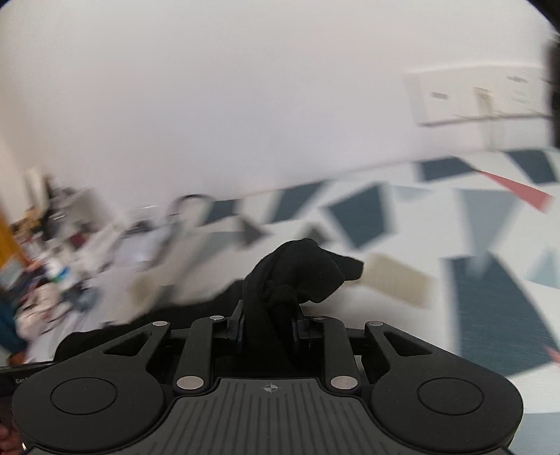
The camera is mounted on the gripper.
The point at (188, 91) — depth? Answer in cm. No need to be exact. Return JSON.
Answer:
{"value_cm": 42}
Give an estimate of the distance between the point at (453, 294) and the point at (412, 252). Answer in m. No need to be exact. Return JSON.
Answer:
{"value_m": 0.07}
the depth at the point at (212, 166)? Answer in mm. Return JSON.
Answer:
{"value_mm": 520}
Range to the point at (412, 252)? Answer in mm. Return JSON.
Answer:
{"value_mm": 257}
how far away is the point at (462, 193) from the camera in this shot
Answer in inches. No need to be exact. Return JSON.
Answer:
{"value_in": 11}
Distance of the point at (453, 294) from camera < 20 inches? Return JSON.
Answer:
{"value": true}
